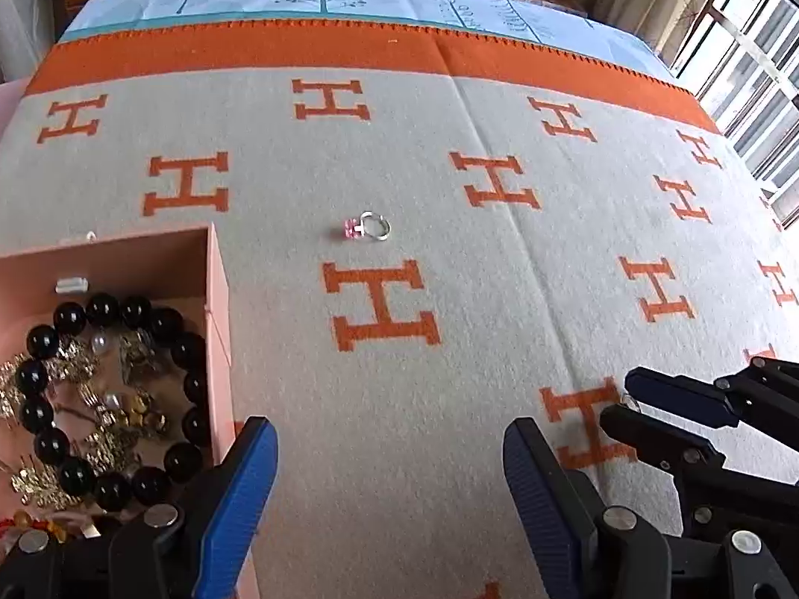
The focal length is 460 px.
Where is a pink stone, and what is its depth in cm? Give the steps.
Pixel: (369, 228)
Edges: (343, 223), (390, 227)
Size in pixels = √((390 - 343)² + (227 - 223)²) = 47 px
Real size ≈ 2.4 cm
Depth = focal length · real size / size in pixels = 460 · 2.4 / 47 = 23.5 cm
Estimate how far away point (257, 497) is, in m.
0.100
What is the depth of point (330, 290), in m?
0.204
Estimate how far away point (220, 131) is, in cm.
24.0
